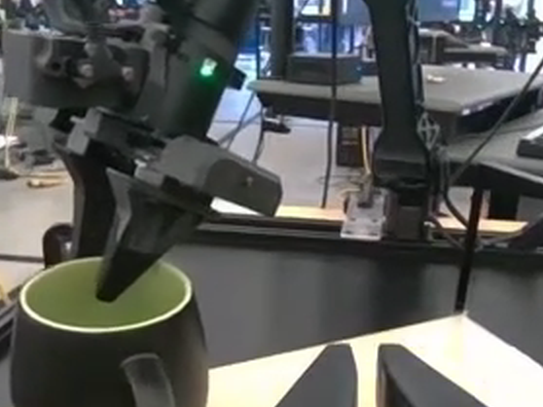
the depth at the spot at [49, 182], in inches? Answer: 163.5 in
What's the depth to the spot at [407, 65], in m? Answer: 0.664 m
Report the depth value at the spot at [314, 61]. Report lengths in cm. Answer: 125.6 cm
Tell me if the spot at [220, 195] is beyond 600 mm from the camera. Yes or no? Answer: no
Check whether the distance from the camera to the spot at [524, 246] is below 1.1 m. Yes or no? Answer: yes
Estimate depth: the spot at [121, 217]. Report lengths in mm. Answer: 332 mm
